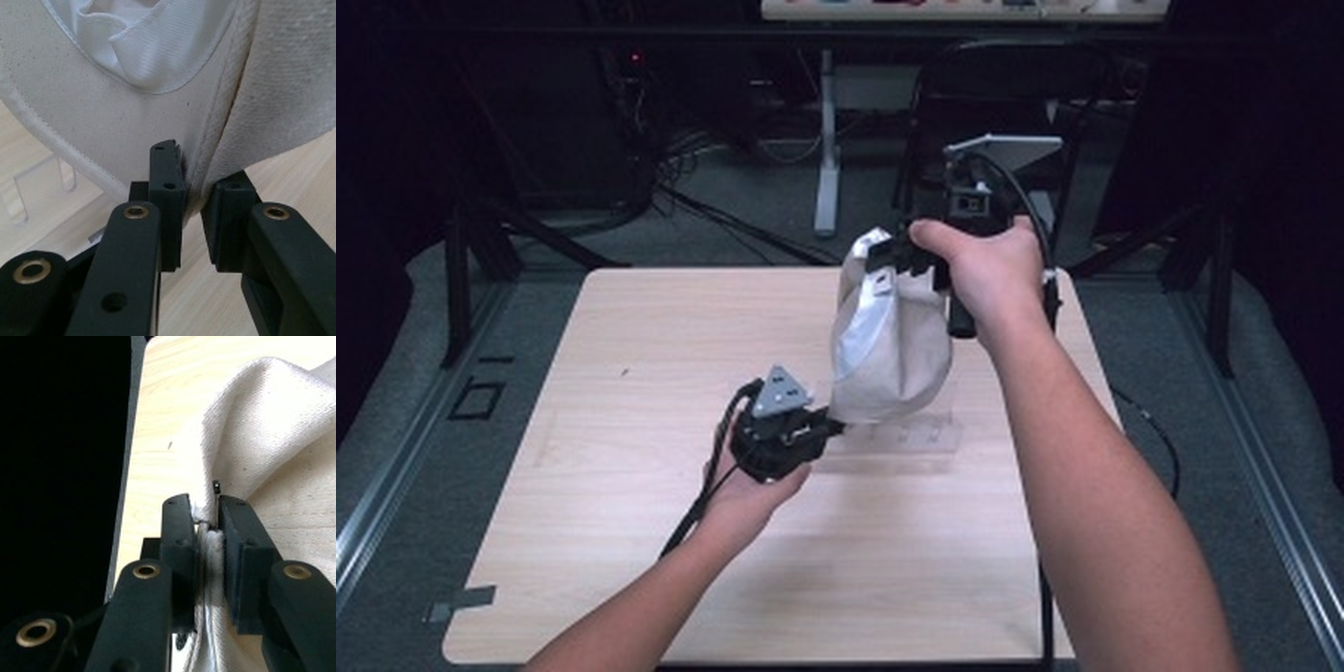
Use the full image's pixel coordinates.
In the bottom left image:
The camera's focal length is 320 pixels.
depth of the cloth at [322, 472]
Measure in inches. About 6.9 inches.
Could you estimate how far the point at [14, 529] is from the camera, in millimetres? Roughly 706 millimetres.
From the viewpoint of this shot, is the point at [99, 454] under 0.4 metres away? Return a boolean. false
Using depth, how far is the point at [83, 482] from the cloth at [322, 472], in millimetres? Roughly 696 millimetres in a straight line.
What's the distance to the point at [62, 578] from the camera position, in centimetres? 77.2 centimetres, roughly.
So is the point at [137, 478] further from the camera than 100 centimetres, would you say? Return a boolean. false
